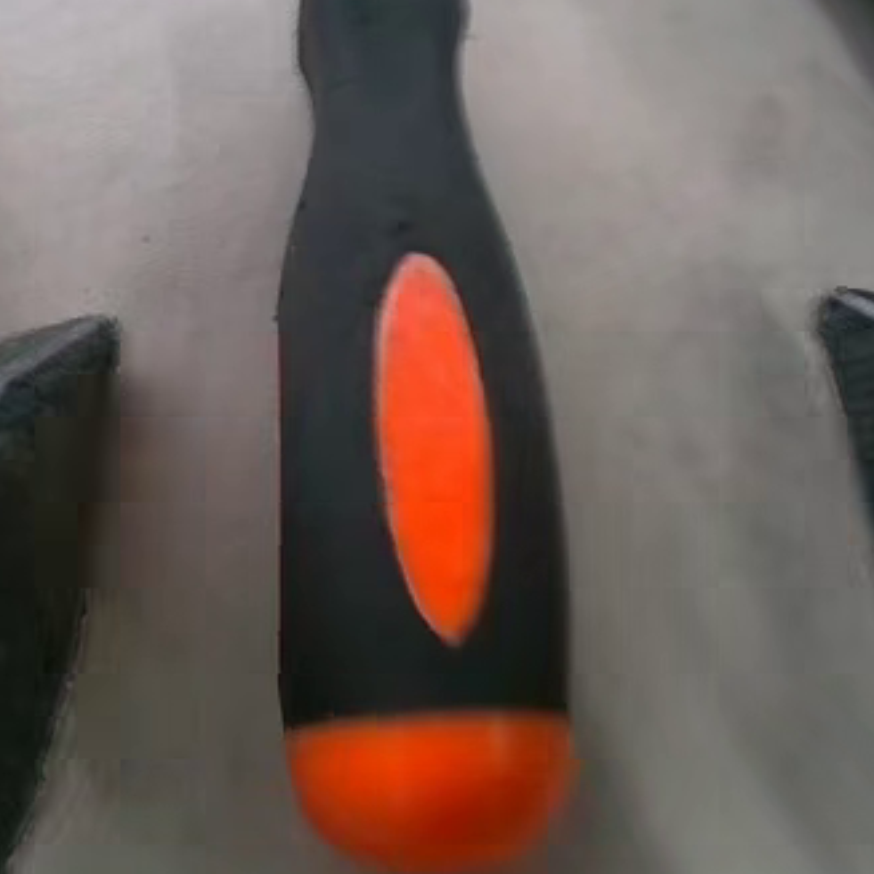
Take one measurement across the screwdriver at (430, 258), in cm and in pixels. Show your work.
True size ≈ 2.1 cm
Edge pixels: (283, 265), (513, 255)
Size in pixels = √((513 - 283)² + (265 - 255)²) = 230 px
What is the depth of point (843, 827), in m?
0.086
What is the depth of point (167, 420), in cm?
9.9
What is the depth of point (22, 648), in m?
0.072
